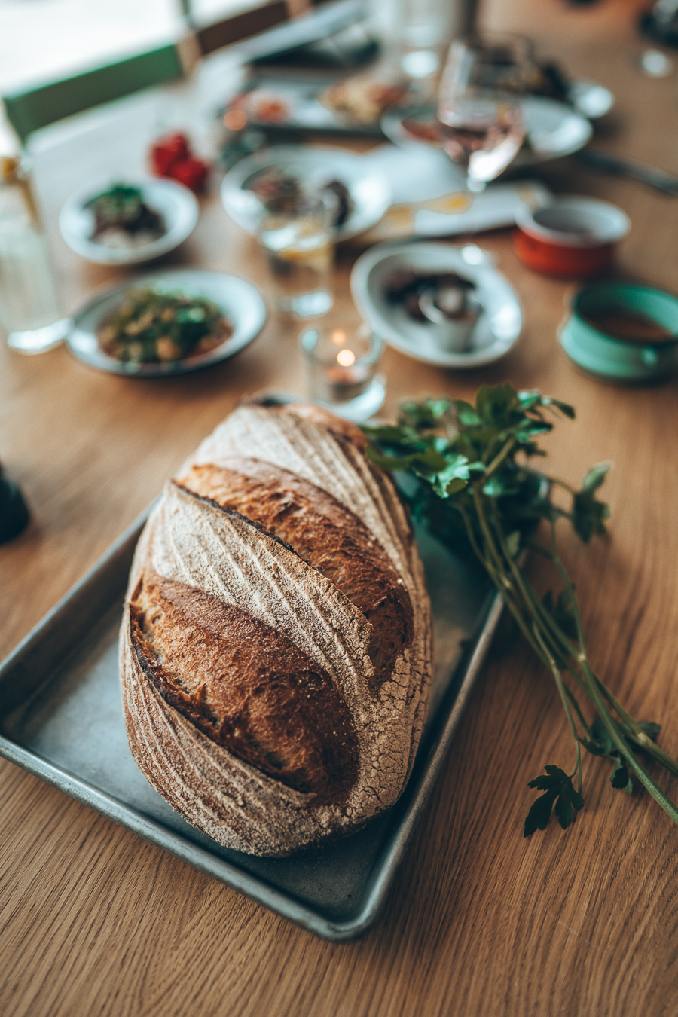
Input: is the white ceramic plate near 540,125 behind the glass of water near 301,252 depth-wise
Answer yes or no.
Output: yes
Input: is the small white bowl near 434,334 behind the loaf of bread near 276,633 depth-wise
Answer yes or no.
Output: yes
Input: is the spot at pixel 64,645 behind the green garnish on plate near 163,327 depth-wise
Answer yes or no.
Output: no
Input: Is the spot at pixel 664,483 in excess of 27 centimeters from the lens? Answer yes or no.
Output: yes
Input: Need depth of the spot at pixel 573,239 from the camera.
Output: 745 millimeters
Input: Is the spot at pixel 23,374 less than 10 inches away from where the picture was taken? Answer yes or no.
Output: no
